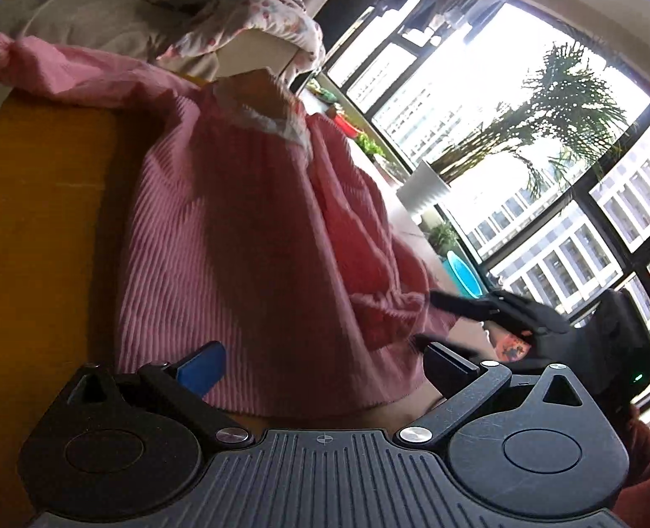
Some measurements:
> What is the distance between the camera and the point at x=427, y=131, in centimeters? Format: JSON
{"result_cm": 254}
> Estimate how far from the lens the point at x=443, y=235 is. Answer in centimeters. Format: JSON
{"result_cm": 200}
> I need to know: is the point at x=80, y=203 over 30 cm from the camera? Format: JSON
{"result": false}
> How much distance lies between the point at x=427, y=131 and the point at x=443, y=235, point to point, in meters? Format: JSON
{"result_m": 1.15}
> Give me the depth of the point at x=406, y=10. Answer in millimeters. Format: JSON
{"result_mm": 2211}
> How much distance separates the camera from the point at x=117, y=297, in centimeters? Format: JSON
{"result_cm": 13}
